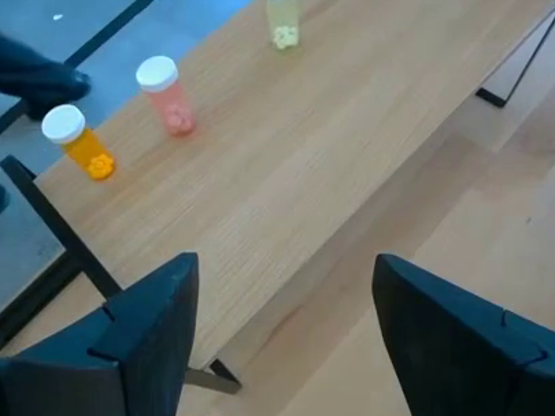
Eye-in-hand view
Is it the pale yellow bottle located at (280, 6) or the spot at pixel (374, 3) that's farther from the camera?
spot at pixel (374, 3)
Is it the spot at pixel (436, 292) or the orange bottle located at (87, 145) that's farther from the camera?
orange bottle located at (87, 145)
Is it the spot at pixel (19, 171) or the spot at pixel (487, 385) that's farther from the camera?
spot at pixel (19, 171)
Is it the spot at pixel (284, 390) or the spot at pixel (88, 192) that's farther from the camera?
spot at pixel (284, 390)
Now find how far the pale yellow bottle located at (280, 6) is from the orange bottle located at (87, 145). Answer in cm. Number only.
16.9
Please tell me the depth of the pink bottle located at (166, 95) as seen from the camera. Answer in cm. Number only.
29.1
